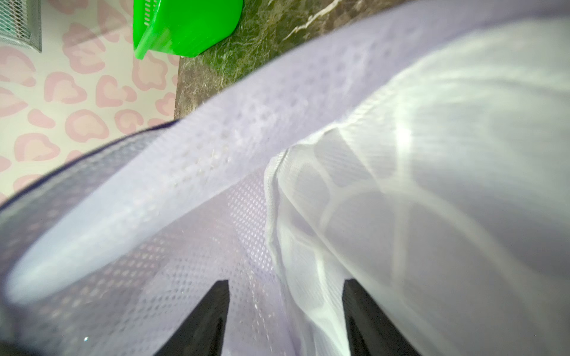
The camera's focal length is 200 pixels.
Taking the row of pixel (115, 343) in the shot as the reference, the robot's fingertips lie above it.
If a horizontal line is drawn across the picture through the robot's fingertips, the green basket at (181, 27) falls above it.
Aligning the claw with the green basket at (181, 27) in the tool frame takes 4.9 inches to the left and 5.2 inches up.
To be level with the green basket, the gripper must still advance 8.9 inches.
